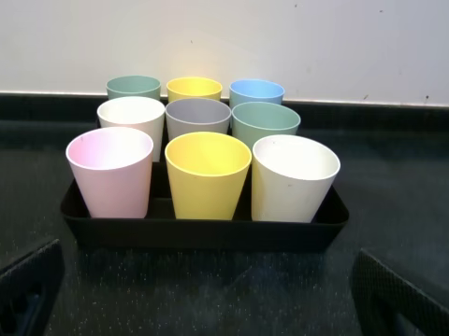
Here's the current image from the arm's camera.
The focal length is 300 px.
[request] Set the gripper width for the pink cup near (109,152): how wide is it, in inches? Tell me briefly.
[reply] A grasp on the pink cup near (109,152) requires a jaw opening of about 2.7 inches.
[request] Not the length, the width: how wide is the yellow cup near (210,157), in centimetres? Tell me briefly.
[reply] To grasp the yellow cup near (210,157), the gripper must open about 6.4 centimetres.
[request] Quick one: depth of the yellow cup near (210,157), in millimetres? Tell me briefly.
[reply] From the lens, the yellow cup near (210,157) is about 304 millimetres away.
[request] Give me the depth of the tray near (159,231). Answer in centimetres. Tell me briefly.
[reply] Looking through the camera, the tray near (159,231) is about 26.7 centimetres away.
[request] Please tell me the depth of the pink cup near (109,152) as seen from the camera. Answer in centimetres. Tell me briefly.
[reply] The range from the camera to the pink cup near (109,152) is 29.0 centimetres.
